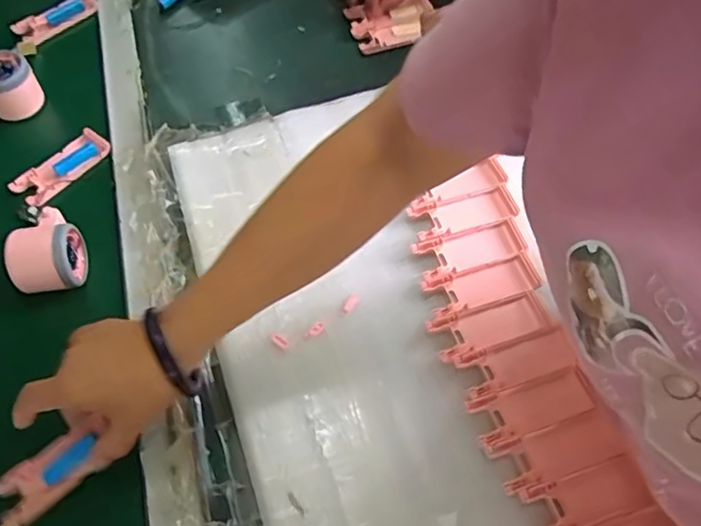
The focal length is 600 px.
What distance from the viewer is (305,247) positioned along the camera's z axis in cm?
41.2

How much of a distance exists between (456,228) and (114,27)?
19.75 inches

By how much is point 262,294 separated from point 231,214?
0.187m

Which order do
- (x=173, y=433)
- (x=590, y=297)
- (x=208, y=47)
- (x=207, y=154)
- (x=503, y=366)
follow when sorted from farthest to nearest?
(x=208, y=47), (x=207, y=154), (x=503, y=366), (x=173, y=433), (x=590, y=297)

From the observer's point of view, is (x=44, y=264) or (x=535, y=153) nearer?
(x=535, y=153)

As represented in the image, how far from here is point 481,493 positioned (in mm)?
458

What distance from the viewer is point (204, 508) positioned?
0.440 metres

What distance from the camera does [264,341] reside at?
51.6cm

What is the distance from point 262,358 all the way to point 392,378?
4.43 inches

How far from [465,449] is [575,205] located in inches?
10.13

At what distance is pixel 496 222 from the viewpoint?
1.931ft

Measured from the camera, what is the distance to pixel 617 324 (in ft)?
0.928

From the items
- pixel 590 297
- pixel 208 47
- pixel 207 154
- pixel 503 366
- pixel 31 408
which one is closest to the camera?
pixel 590 297

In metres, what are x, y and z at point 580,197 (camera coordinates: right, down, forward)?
(0.106, -0.030, 0.287)

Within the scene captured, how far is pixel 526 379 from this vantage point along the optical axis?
505 millimetres

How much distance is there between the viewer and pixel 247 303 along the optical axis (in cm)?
41.9

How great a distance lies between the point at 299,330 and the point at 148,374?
0.153 metres

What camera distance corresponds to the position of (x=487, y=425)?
486 millimetres

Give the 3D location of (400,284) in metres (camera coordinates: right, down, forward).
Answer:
(0.045, 0.020, 0.559)

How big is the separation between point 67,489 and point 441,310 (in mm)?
337

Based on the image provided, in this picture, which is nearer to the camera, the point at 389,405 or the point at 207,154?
the point at 389,405

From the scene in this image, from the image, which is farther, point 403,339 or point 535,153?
point 403,339

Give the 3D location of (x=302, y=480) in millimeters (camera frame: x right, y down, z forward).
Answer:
(-38, 169, 458)
